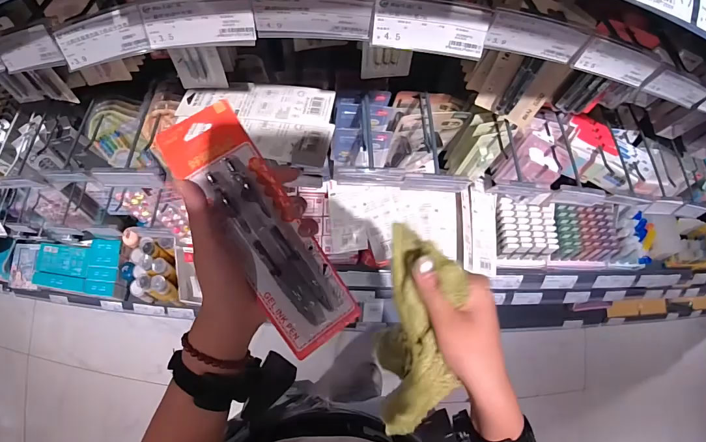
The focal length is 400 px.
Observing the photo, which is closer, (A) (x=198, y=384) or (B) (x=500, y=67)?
(A) (x=198, y=384)

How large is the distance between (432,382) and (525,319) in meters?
1.146

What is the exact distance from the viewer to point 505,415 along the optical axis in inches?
10.99

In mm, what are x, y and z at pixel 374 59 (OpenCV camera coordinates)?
(32, -205, 481)

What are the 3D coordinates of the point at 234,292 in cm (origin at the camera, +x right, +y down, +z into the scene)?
(-8.7, 5.3, 28.2)

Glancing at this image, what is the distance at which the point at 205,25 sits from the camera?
236mm

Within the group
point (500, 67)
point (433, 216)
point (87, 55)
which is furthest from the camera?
point (433, 216)

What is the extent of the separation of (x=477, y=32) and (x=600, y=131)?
1.555 ft

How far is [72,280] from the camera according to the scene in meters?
1.093

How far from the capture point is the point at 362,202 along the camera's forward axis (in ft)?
2.507

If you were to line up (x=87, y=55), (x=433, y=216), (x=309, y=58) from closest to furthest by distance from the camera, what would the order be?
(x=87, y=55)
(x=309, y=58)
(x=433, y=216)

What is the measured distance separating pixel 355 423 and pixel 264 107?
0.394 meters

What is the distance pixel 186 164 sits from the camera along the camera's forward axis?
11.28 inches

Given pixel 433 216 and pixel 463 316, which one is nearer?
pixel 463 316

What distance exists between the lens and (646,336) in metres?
1.432

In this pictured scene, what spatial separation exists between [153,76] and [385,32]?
0.475 metres

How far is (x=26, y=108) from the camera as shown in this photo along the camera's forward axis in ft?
1.787

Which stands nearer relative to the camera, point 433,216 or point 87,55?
point 87,55

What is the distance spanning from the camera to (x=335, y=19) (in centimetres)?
24.3

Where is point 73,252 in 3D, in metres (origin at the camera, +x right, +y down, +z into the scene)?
(-0.965, 0.106, 1.142)

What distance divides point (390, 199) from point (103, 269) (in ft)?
3.250

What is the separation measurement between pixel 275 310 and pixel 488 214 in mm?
562

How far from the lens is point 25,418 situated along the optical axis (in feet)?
3.561
